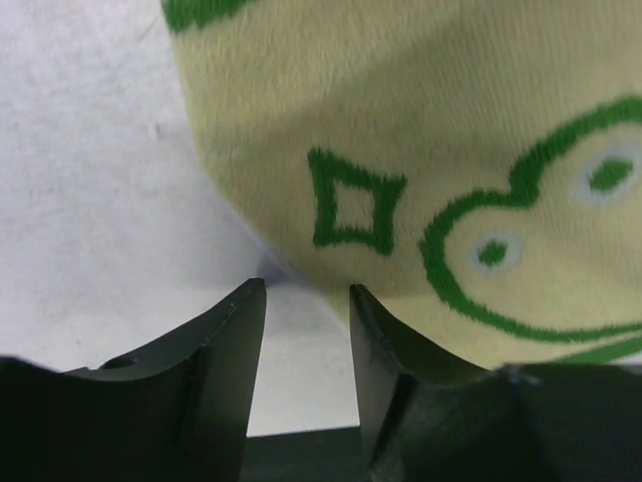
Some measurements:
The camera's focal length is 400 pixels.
Prompt: Is pixel (350, 84) out past 200 mm from the camera?
(1) No (2) Yes
Response: (1) No

Prompt: Is pixel (252, 57) out past 200 mm from the camera?
(1) Yes (2) No
Response: (2) No

Prompt: Is pixel (85, 331) out past 400 mm from the camera?
(1) No (2) Yes
Response: (1) No

Prompt: Is pixel (338, 217) out past 70 mm from the camera?
(1) Yes (2) No
Response: (1) Yes

Prompt: Is pixel (279, 256) out past 80 mm from the camera?
(1) No (2) Yes
Response: (2) Yes

Prompt: Is pixel (238, 394) out past 60 mm from the camera?
(1) Yes (2) No
Response: (1) Yes

Prompt: Depth estimate for pixel (217, 441), please.
(1) 225 mm (2) 53 mm (3) 86 mm (4) 139 mm
Response: (3) 86 mm

